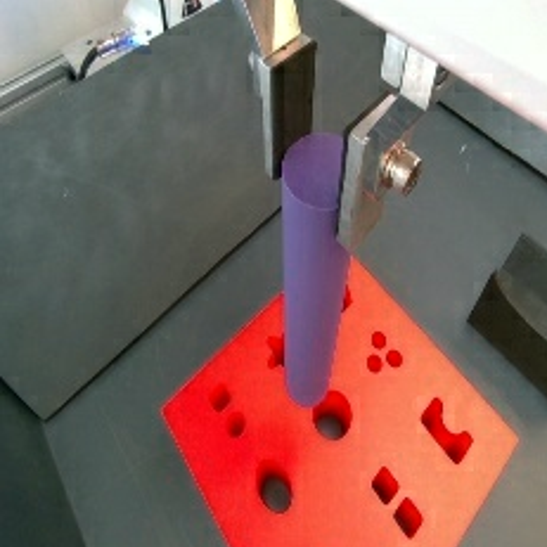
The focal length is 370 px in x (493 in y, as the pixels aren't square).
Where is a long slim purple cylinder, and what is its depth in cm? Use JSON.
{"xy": [311, 280], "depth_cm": 17.1}
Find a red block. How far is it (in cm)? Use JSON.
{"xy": [394, 446], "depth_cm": 32.3}
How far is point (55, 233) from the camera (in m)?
0.374
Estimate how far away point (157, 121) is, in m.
0.419
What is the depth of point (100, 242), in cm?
39.7
